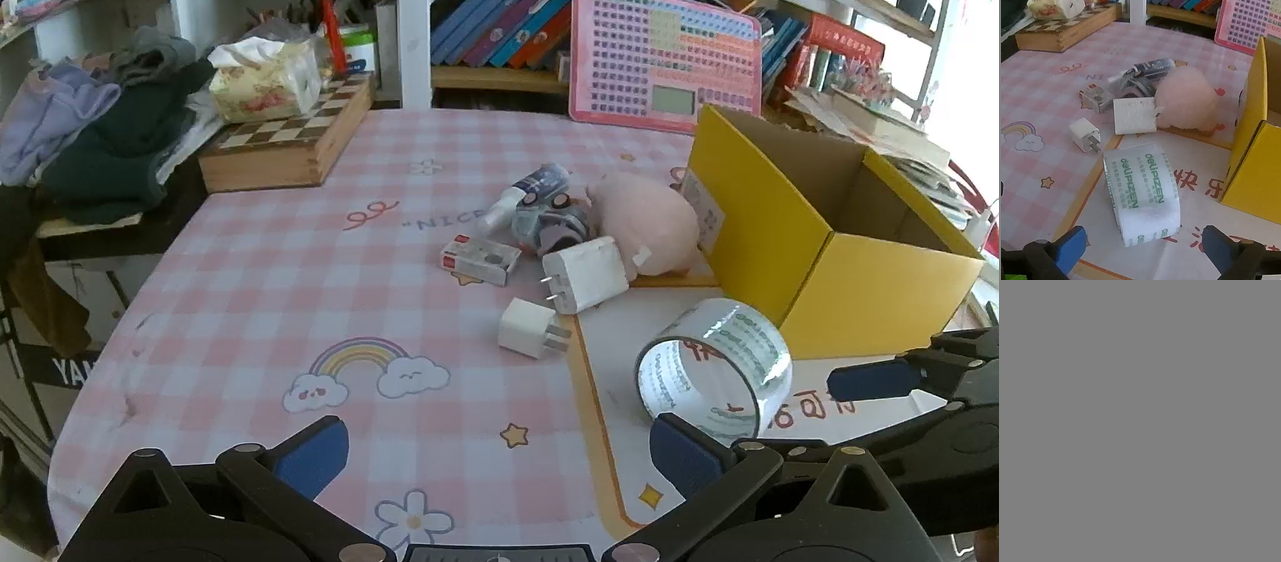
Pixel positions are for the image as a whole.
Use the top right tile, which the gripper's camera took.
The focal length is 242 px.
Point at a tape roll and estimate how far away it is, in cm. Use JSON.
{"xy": [1141, 193], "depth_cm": 16.4}
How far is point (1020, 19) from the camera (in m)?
0.483
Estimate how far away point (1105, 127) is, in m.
0.312
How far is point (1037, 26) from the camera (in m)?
0.456
